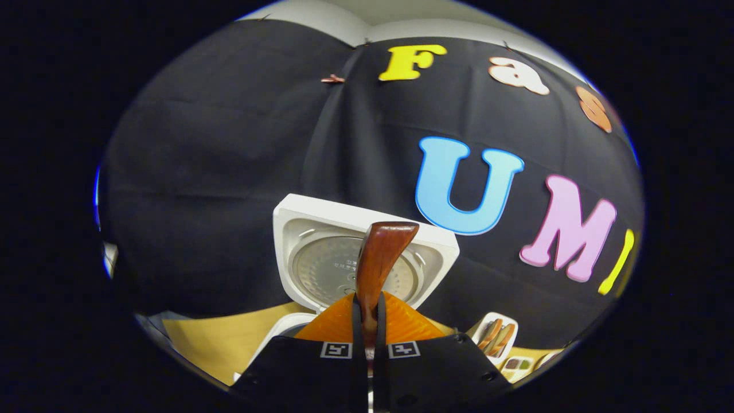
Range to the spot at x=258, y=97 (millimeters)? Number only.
561
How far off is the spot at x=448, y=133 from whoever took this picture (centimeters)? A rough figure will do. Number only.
50
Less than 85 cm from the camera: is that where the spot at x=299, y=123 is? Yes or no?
Yes
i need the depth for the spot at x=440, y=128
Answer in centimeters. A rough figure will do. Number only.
51
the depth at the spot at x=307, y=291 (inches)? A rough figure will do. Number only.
10
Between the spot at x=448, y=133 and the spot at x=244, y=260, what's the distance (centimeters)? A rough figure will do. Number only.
110
